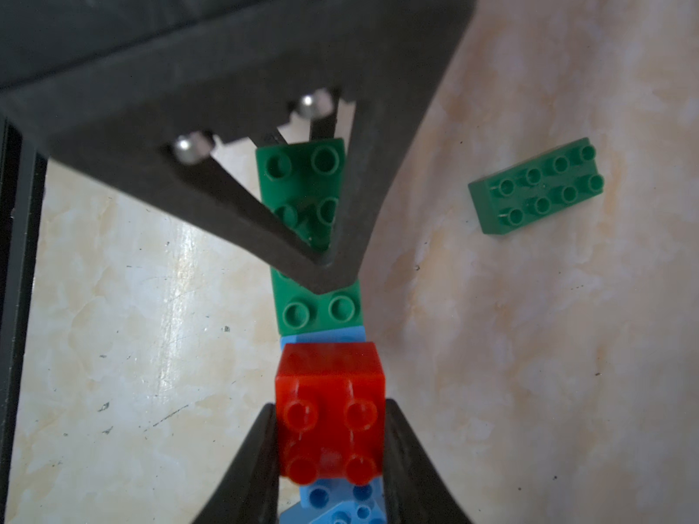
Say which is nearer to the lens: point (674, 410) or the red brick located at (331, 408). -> When point (674, 410) and the red brick located at (331, 408) are compared by distance to the camera, the closer is the red brick located at (331, 408).
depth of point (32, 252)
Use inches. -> The picture puts point (32, 252) at a depth of 6.4 in.
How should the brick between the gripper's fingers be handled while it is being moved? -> It should be held firmly and kept steady so that it does not slip or knock against the other bricks.
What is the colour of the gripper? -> Black or dark grey.
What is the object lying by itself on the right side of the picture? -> It is a green toy building brick with round studs on one face.
